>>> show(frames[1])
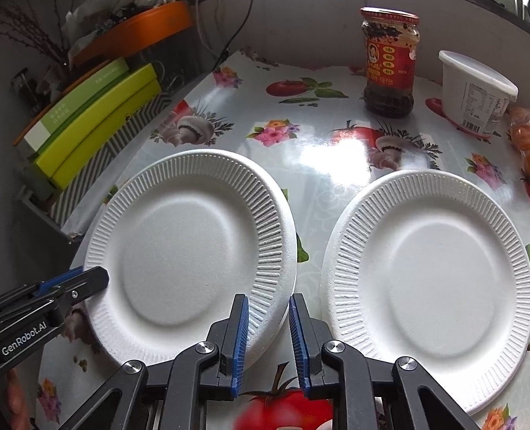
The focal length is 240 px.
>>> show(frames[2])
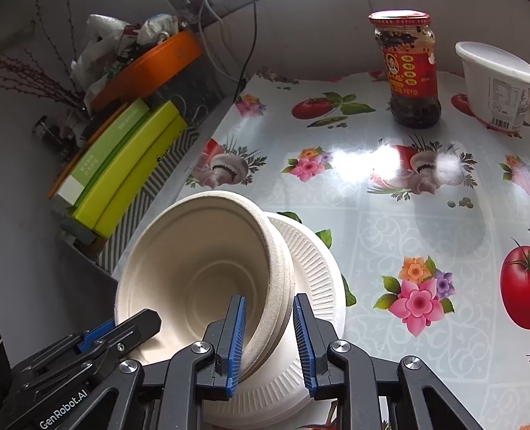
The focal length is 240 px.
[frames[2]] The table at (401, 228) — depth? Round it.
The distance between the lens and the table at (401, 228) is 17 centimetres.

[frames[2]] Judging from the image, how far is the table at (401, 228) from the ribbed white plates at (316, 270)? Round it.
The distance separating the table at (401, 228) and the ribbed white plates at (316, 270) is roughly 8 centimetres.

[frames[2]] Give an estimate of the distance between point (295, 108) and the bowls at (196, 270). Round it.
As the crow flies, point (295, 108) to the bowls at (196, 270) is 30 centimetres.

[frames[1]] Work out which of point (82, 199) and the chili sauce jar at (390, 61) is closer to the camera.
For point (82, 199) versus the chili sauce jar at (390, 61), closer to the camera is the chili sauce jar at (390, 61).

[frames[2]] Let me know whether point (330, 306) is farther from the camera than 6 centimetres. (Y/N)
Y.

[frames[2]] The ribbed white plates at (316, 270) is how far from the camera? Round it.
The ribbed white plates at (316, 270) have a depth from the camera of 15 centimetres.

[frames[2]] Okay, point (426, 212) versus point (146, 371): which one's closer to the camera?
Point (426, 212) and point (146, 371) differ in depth, and the closer of them is point (146, 371).

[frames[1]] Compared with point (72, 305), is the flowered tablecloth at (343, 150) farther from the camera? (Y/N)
Y.

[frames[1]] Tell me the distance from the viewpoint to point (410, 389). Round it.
The z-distance from the camera to point (410, 389) is 5 centimetres.

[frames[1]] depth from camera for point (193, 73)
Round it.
The image puts point (193, 73) at a depth of 50 centimetres.

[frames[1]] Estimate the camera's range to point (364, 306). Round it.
From the lens, point (364, 306) is about 12 centimetres away.

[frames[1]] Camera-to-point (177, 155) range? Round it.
Measured from the camera, point (177, 155) is 19 centimetres away.

